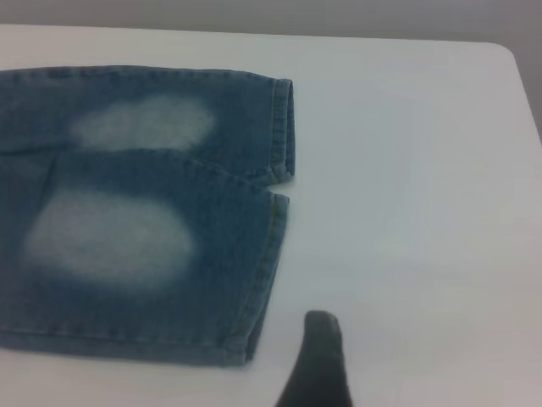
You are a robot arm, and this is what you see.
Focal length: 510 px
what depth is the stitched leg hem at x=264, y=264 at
About 19.1 in.

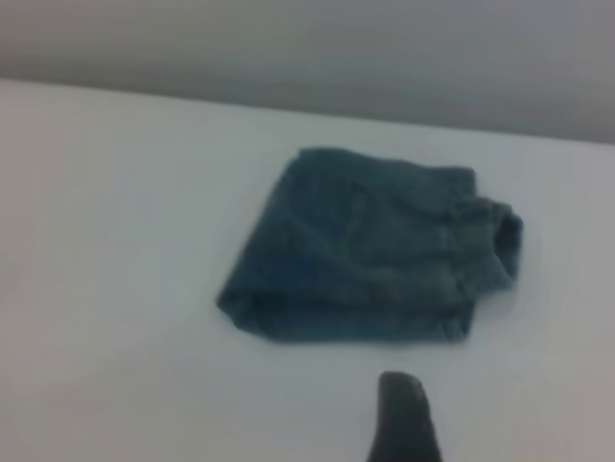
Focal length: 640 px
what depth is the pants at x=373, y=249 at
About 25.4 in.

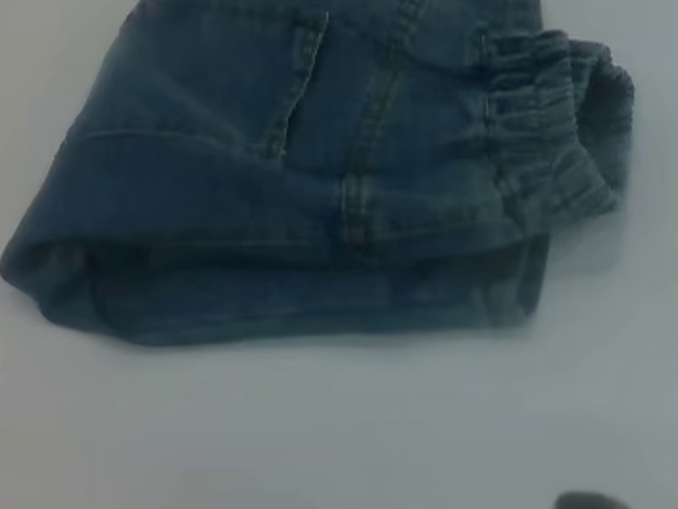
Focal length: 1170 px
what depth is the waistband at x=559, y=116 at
About 21.5 in.

